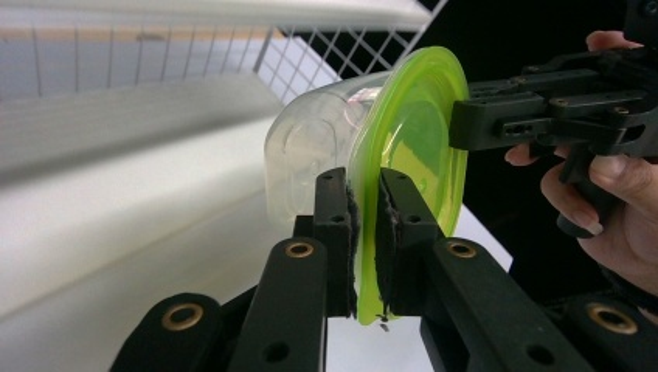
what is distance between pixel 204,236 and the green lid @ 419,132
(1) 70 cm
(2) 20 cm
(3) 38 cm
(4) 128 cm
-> (2)
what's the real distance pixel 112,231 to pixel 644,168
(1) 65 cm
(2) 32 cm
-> (2)
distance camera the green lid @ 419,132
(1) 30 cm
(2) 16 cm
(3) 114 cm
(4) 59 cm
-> (2)
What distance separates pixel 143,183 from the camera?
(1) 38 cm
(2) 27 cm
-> (2)
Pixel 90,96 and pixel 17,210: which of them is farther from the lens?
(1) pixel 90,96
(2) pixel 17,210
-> (1)
